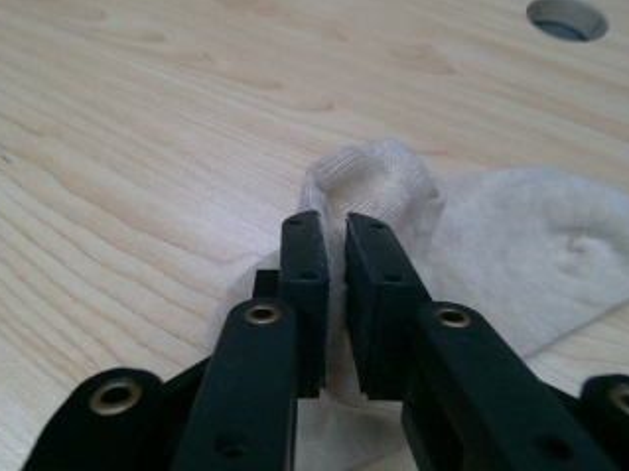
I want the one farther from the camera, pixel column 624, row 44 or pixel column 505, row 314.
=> pixel column 624, row 44
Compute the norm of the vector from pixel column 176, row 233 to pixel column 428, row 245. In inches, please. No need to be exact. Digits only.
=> 4
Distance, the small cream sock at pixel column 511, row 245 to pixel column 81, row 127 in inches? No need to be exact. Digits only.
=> 8
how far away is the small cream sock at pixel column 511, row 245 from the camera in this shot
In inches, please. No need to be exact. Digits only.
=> 7
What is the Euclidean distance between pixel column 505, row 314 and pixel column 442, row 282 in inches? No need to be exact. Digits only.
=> 1
